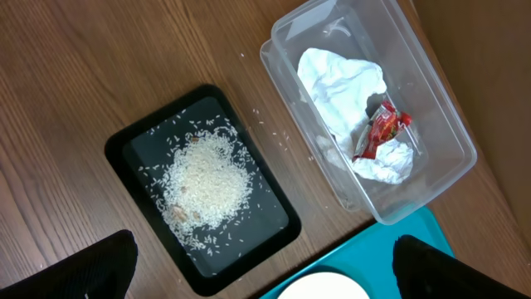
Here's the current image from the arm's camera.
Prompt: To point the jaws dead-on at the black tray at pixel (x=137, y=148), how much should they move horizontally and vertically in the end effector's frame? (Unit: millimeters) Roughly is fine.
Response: left 198 millimeters, down 104 millimeters

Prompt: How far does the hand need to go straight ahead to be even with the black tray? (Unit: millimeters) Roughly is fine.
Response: 297 millimeters

